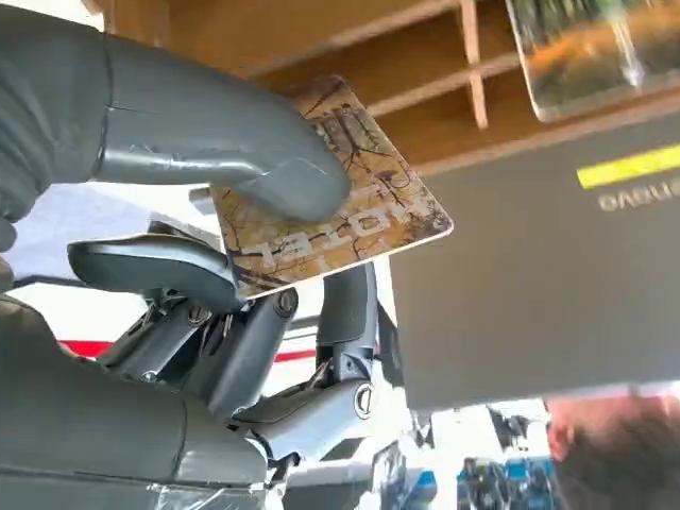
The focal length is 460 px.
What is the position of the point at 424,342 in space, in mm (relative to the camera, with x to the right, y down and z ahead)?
(57, 60, 314)

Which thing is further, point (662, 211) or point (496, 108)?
point (662, 211)

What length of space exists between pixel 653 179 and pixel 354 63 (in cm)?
24.8

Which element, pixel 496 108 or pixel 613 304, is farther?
pixel 613 304

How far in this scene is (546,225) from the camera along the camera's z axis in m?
0.320

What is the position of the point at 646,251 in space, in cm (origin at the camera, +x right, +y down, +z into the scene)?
(19.3, -0.2, 29.0)

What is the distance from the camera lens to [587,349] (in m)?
0.277

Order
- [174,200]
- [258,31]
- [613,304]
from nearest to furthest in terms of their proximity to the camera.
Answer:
[258,31]
[613,304]
[174,200]

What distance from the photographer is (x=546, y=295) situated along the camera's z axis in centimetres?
29.9

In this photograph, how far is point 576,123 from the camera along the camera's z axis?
0.530 ft

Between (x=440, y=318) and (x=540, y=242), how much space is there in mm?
86

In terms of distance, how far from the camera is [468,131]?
0.576 feet

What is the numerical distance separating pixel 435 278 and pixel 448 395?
3.26 inches

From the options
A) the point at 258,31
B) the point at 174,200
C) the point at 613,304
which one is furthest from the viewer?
the point at 174,200

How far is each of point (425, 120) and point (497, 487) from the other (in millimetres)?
2245

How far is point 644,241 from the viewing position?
0.292m

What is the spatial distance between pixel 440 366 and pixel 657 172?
7.68 inches

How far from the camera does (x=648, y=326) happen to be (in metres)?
0.271

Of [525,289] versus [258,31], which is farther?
[525,289]

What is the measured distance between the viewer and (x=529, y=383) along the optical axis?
0.279 meters

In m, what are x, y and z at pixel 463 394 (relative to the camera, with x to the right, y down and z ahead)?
(0.078, 0.088, 0.290)

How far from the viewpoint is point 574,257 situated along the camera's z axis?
0.304 metres

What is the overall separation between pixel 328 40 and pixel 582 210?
245 millimetres
